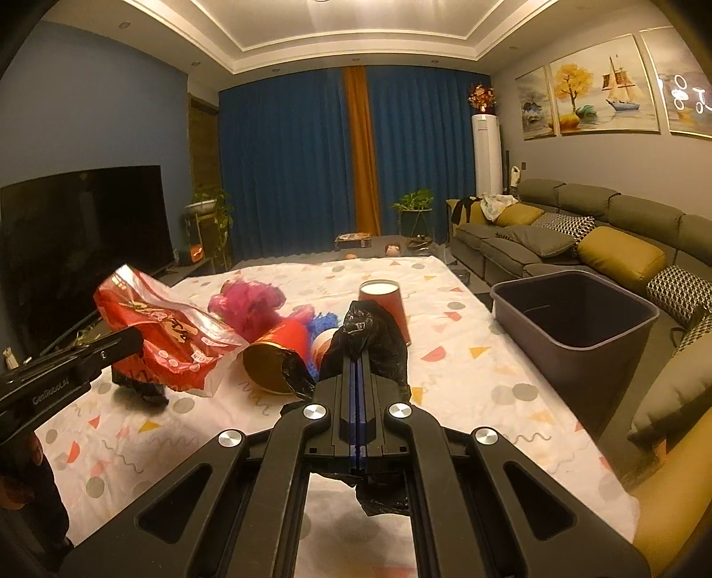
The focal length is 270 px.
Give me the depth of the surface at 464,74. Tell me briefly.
The distance between the lens and the surface at 464,74 is 2595 millimetres.
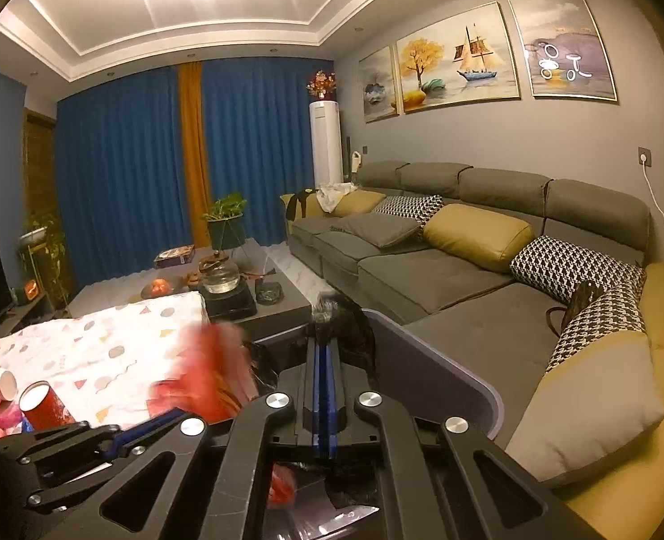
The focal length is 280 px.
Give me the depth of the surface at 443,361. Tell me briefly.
The distance between the lens and the surface at 443,361 is 217 millimetres.
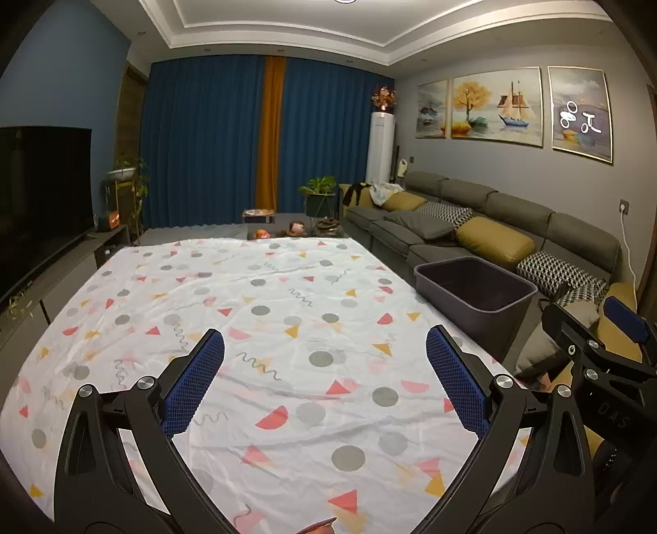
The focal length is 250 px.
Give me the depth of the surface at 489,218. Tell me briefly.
The distance between the lens and the surface at 489,218 is 1826 millimetres.
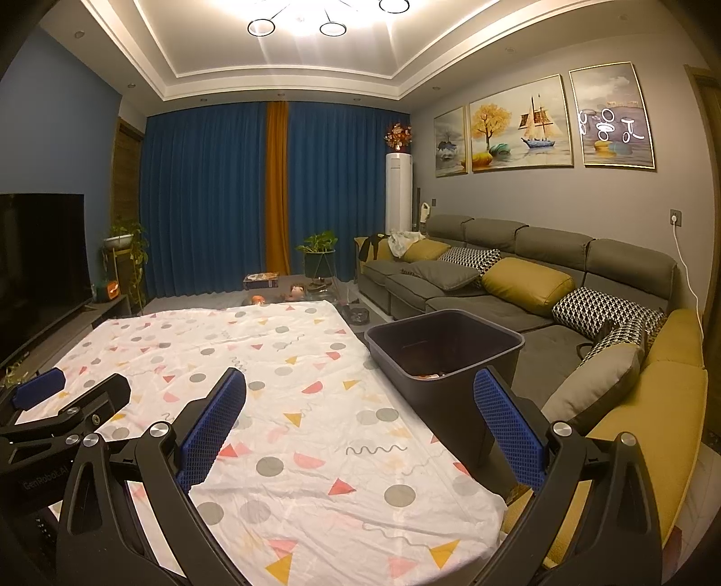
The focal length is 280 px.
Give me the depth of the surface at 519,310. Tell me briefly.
The distance between the lens and the surface at 519,310 is 1513 millimetres.
